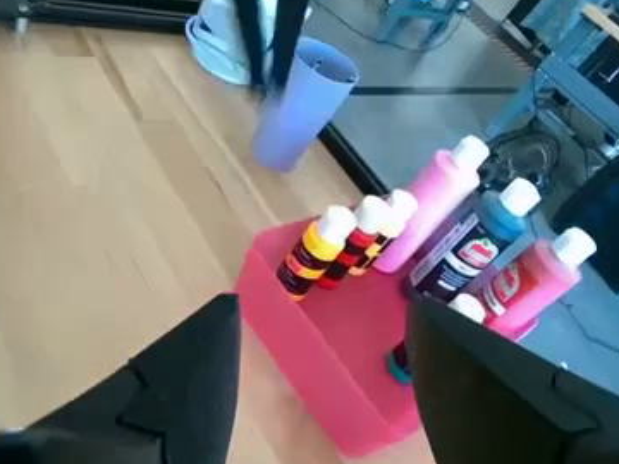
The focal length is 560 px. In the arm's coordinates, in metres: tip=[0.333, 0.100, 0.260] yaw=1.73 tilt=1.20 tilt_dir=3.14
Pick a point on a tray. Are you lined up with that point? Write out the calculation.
Tray: at (332, 356)
Where the gripper would land, going straight down: below the image
Gap right in the image ≈ 0.124 m
Gap up in the image ≈ 0.154 m
Image right, in the arm's axes = (cos(yaw), sin(yaw)) = (cos(1.73), sin(1.73)) = (-0.159, 0.987)
Image up, in the arm's axes = (-sin(yaw), cos(yaw)) = (-0.987, -0.159)
Move = gap right × image right + gap up × image up = 0.124 × (-0.159, 0.987) + 0.154 × (-0.987, -0.159) = (-0.172, 0.098) m
Goal = tip + move = (0.333, 0.100) + (-0.172, 0.098) = (0.161, 0.198) m
Distance to move = √((-0.172)² + 0.098²) = 0.198 m
Lined up (within 0.02 m)? 0.198 ≥ 0.02, so no
